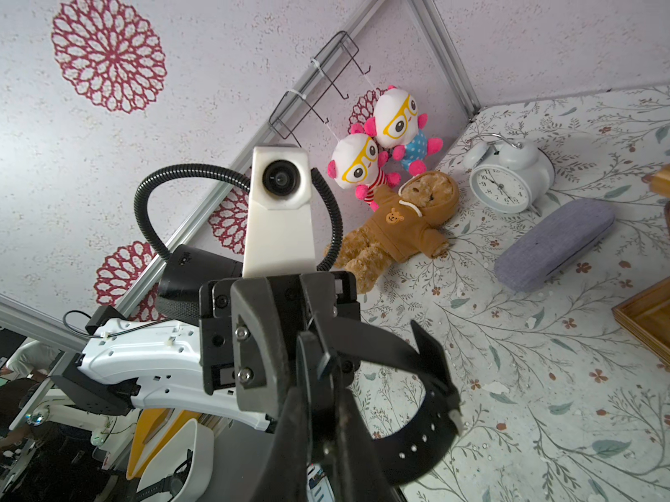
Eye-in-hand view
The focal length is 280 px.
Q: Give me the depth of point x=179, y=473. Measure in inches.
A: I'd estimate 25.1 inches.
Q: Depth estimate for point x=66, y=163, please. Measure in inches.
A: Roughly 19.3 inches.
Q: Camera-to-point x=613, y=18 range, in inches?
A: Depth: 18.5 inches.
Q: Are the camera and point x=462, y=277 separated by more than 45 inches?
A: No.
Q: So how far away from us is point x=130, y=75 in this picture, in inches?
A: 19.2 inches from the camera.
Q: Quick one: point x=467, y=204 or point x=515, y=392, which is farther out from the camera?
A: Farther: point x=467, y=204
